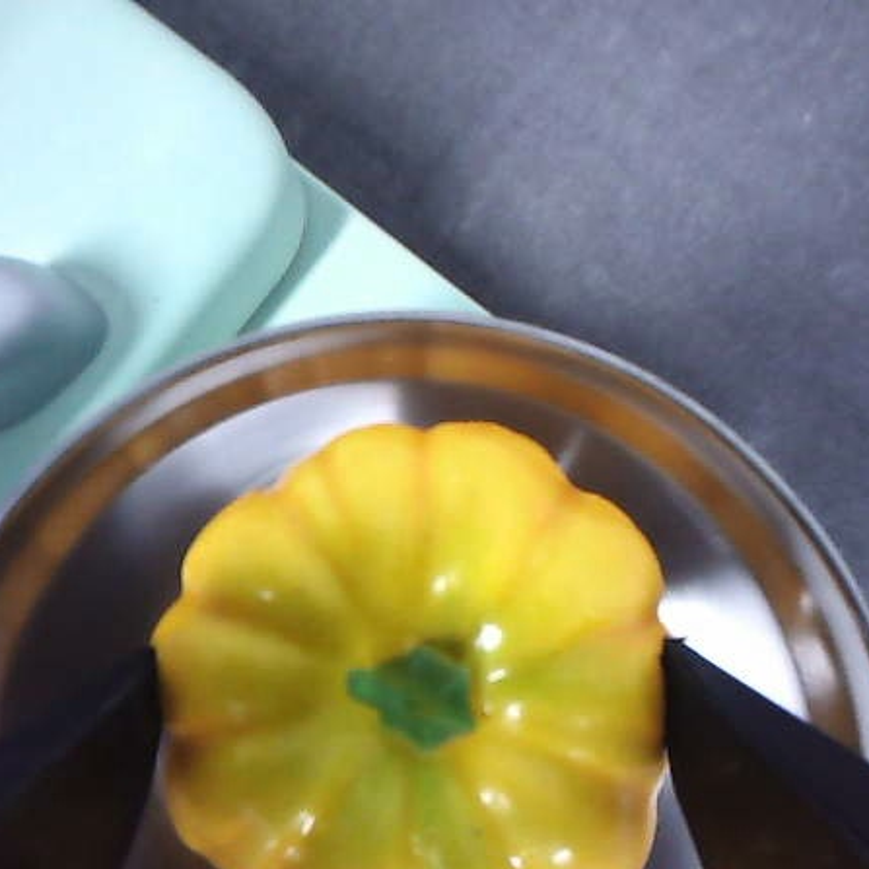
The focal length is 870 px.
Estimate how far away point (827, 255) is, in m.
0.29
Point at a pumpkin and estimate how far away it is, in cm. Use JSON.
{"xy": [422, 671], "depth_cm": 10.3}
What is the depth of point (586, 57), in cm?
29.3
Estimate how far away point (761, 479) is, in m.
0.13
